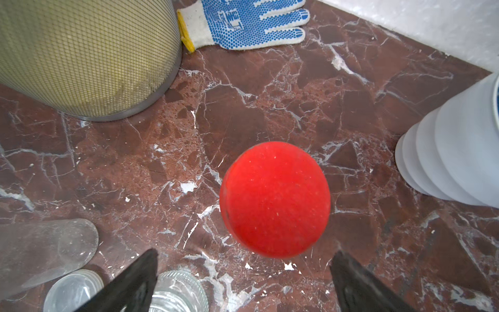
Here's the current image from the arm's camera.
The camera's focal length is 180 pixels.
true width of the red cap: 64 mm.
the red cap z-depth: 103 mm.
